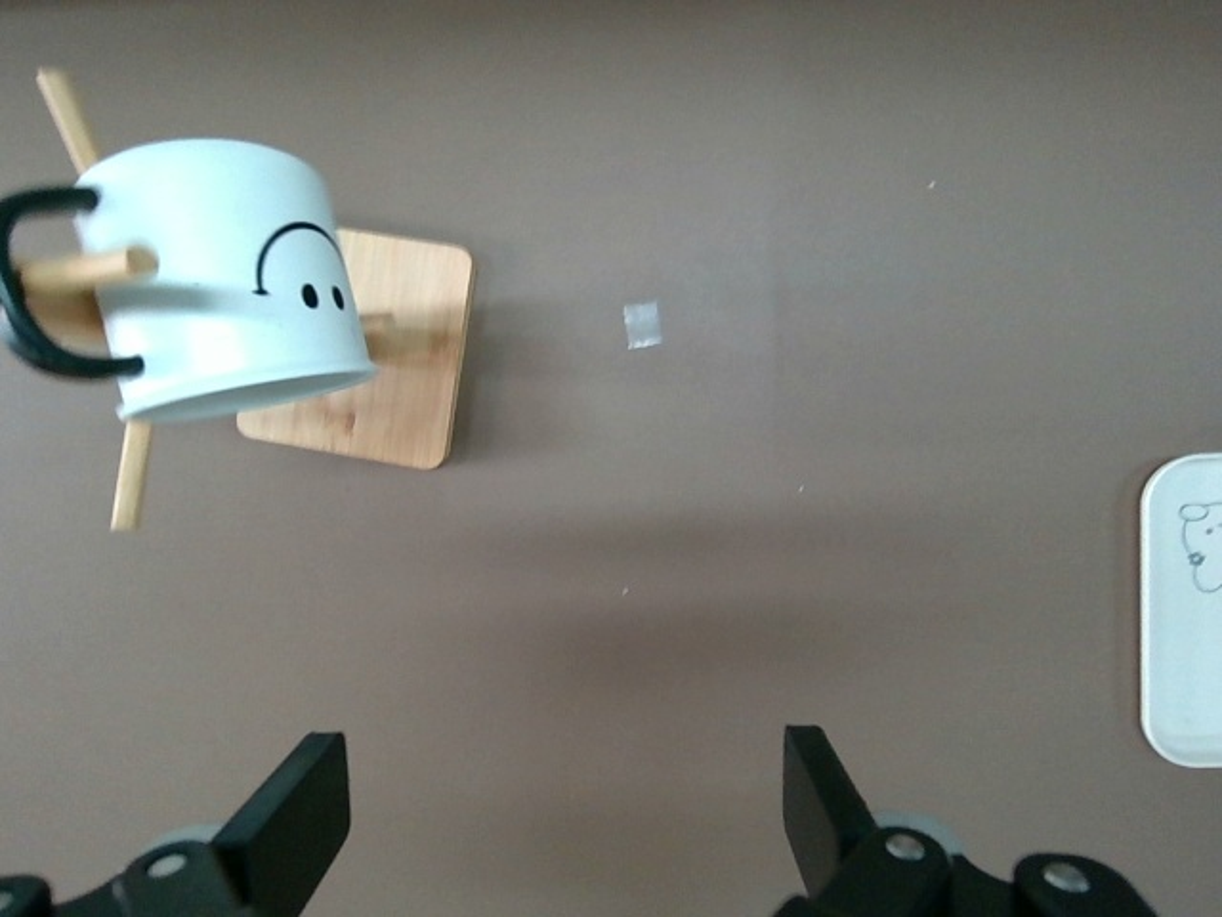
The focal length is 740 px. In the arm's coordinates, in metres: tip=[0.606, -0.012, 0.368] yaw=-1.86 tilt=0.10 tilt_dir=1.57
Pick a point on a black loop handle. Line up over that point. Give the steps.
Black loop handle: pixel (23, 335)
Spot straight below the gripper: (653, 493)
Offset right in the image ≈ -0.176 m
Offset up in the image ≈ 0.098 m
Image right, in the arm's axes = (cos(yaw), sin(yaw)) = (cos(-1.86), sin(-1.86)) = (-0.285, -0.958)
Image up, in the arm's axes = (-sin(yaw), cos(yaw)) = (0.958, -0.285)
Move = offset right * image right + offset up * image up = -0.176 * (-0.285, -0.958) + 0.098 * (0.958, -0.285) = (0.144, 0.141) m
New position = tip + move = (0.606, -0.012) + (0.144, 0.141) = (0.750, 0.129) m
Length of the move = sqrt(0.144^2 + 0.141^2) = 0.202 m
Lined up before moving (within 0.02 m)? 0.202 >= 0.02, so no
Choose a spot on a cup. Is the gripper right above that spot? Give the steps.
Cup: pixel (243, 323)
Spot straight below the gripper: (653, 493)
Offset right in the image ≈ -0.121 m
Offset up in the image ≈ 0.102 m
Image right, in the arm's axes = (cos(yaw), sin(yaw)) = (cos(-1.86), sin(-1.86)) = (-0.285, -0.958)
Image up, in the arm's axes = (-sin(yaw), cos(yaw)) = (0.958, -0.285)
Move = offset right * image right + offset up * image up = -0.121 * (-0.285, -0.958) + 0.102 * (0.958, -0.285) = (0.132, 0.087) m
New position = tip + move = (0.606, -0.012) + (0.132, 0.087) = (0.738, 0.075) m
Length of the move = sqrt(0.132^2 + 0.087^2) = 0.158 m
Lined up (within 0.02 m)? 0.158 >= 0.02, so no
